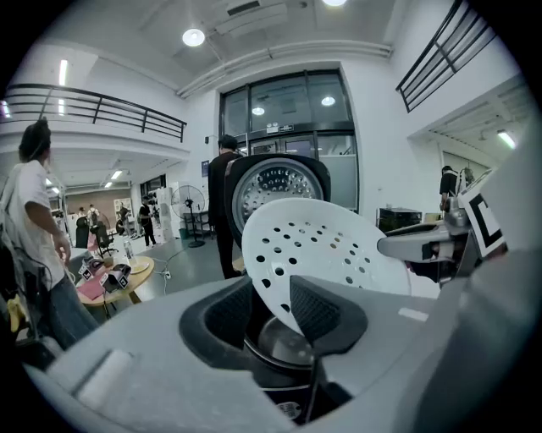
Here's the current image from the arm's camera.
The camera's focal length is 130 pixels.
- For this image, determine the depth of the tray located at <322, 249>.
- Roughly 154 mm.
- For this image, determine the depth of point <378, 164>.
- Roughly 2023 mm.
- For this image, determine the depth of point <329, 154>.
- Roughly 2564 mm.
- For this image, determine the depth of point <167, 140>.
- Roughly 2522 mm.
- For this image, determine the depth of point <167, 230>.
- Roughly 3541 mm.
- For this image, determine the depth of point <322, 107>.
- Roughly 2377 mm.
